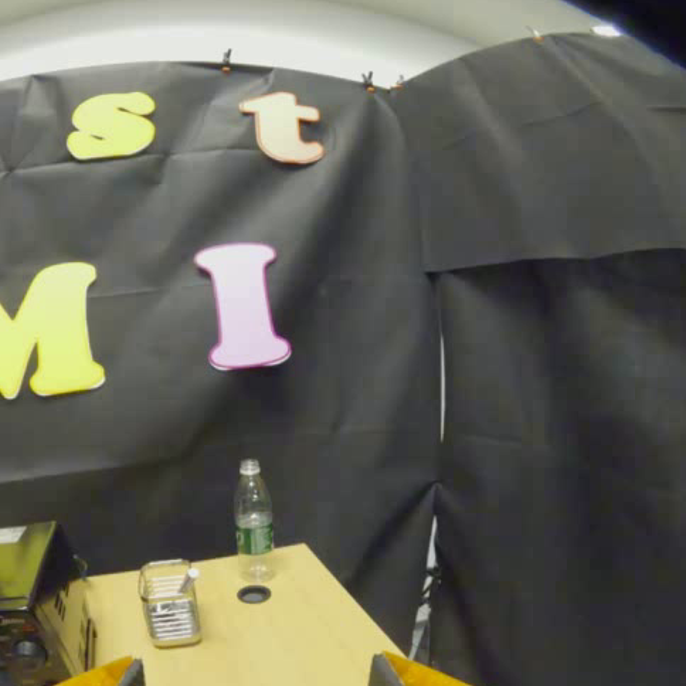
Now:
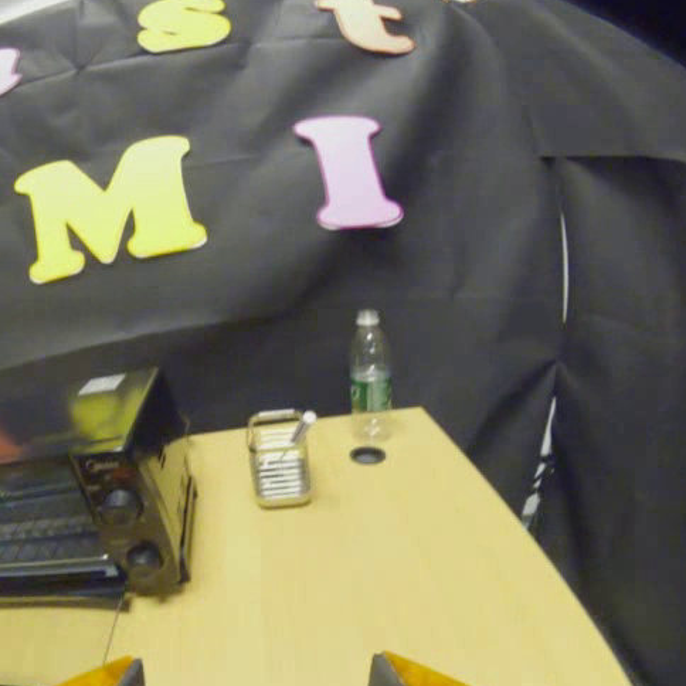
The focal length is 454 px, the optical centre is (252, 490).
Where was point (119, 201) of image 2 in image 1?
[25, 332]
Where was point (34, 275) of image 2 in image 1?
out of view
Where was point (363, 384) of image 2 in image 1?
[247, 530]
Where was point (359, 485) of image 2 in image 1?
[246, 623]
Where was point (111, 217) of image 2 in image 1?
[16, 349]
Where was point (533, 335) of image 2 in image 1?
[412, 460]
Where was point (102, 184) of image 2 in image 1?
[11, 312]
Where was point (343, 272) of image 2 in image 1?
[234, 412]
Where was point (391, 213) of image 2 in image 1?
[280, 351]
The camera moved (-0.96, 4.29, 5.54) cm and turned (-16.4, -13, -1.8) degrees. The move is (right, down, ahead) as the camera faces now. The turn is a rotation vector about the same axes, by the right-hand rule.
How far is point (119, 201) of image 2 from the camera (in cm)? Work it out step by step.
Match in image 1: (25, 332)
Lens distortion: too large to triangulate
Depth ~ 67.5 cm
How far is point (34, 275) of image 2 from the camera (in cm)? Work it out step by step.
Match in image 1: out of view, so can't triangulate
Depth ~ 73.0 cm
